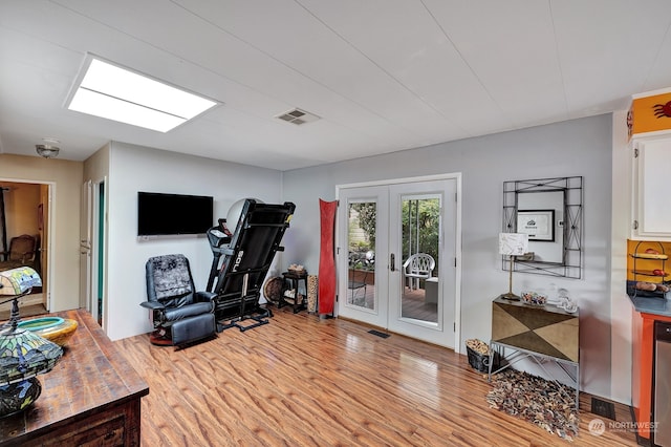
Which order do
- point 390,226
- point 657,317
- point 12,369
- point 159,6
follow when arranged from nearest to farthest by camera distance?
point 12,369, point 159,6, point 657,317, point 390,226

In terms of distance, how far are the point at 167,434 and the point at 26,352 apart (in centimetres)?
156

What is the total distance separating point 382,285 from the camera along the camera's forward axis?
169 inches

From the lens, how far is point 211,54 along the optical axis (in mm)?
1729

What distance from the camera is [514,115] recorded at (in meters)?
2.71

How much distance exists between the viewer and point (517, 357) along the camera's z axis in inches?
120

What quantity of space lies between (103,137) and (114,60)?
87.9 inches

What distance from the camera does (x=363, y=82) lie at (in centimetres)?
207

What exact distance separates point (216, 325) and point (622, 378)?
4.35m

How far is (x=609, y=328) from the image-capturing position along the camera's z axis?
256cm

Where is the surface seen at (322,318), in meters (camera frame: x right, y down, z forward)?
(-0.21, 1.50, 4.71)

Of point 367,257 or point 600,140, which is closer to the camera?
point 600,140

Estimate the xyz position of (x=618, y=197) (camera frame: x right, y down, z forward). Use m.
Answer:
(2.42, -0.22, 2.54)

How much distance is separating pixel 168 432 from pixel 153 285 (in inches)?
83.1

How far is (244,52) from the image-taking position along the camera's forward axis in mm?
1717

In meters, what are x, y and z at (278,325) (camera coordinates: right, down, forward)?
(-0.83, 1.49, 4.33)

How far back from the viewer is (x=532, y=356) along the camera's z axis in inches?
115

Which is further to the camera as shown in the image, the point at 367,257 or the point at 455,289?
the point at 367,257

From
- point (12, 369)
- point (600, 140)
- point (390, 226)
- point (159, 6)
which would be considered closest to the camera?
point (12, 369)

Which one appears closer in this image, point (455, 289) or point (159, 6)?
point (159, 6)

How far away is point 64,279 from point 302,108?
17.4ft

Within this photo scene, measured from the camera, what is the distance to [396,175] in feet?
13.5

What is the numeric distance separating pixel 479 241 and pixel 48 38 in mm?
3791
